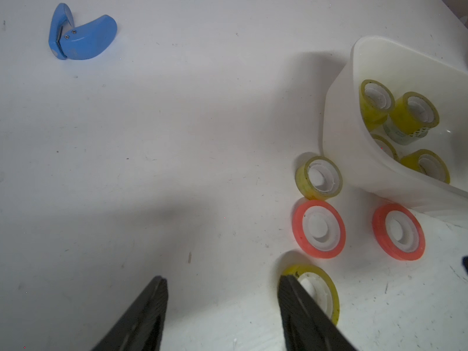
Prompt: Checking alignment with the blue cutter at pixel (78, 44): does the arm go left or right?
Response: Left.

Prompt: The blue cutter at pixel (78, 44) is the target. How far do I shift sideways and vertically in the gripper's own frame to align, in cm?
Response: Left 14.7 centimetres, up 10.6 centimetres.

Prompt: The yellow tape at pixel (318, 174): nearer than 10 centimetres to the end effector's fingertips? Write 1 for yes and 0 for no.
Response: 0

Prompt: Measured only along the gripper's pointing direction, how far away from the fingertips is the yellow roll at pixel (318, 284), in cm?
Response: 4.5 centimetres.

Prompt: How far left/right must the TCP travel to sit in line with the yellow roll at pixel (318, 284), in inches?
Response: Right 3.1 inches.

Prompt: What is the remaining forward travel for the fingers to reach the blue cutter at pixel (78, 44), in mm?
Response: 169 millimetres.

